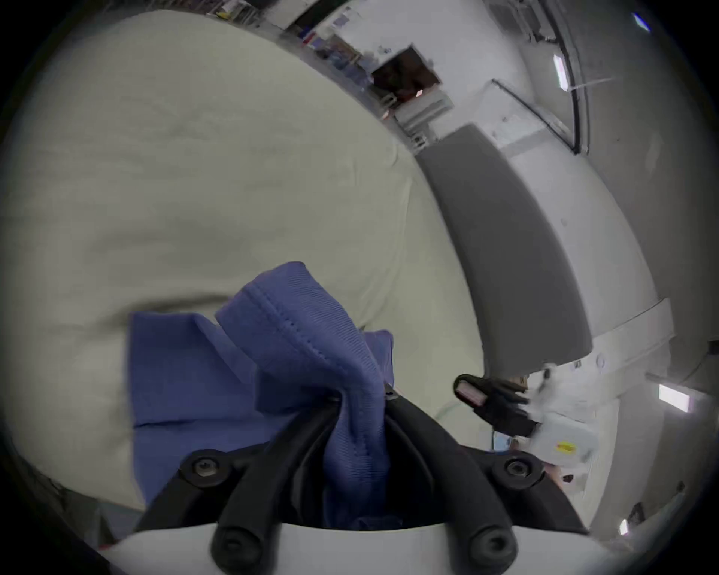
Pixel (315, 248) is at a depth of 30.2 cm.
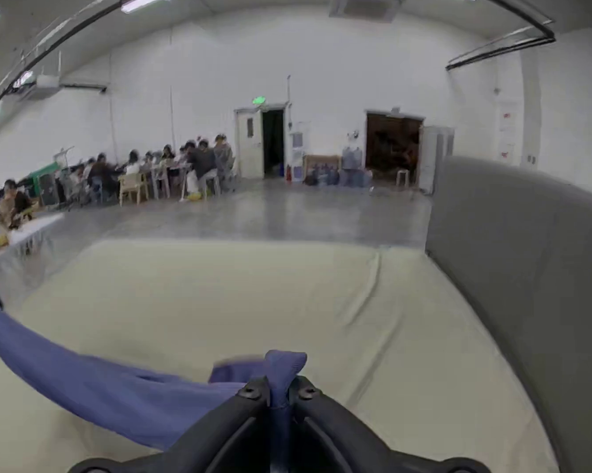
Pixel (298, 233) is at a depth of 302.6 cm.
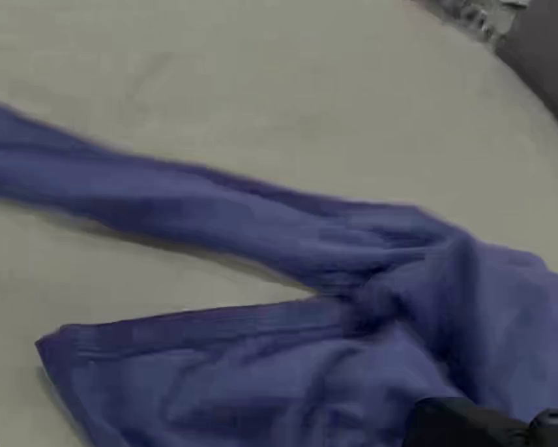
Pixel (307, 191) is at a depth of 25.6 cm.
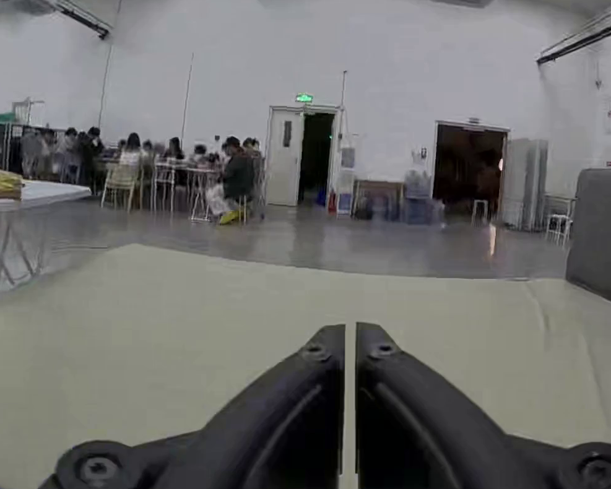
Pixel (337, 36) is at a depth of 643.1 cm.
